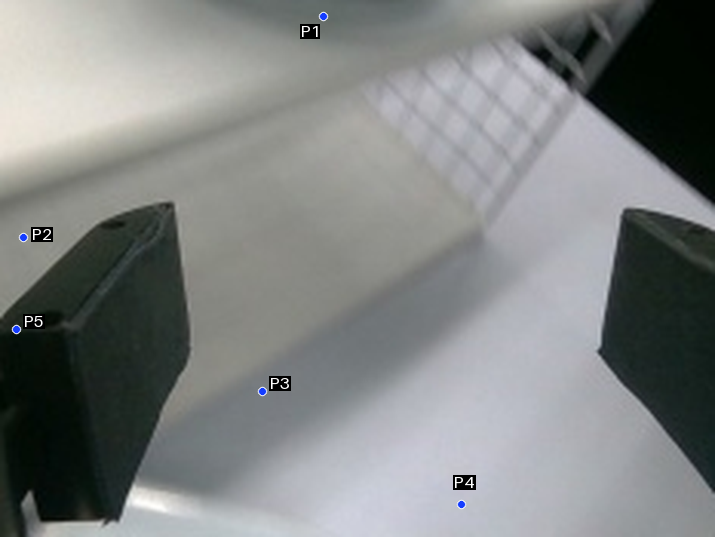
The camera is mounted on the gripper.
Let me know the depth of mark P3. Close to 0.35 meters.
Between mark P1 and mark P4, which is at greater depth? Mark P4 is further away.
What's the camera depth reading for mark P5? The camera is 0.07 meters from mark P5.
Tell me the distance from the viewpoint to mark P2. Somewhere near 0.34 meters.
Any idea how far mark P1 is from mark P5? It comes to 0.16 meters.
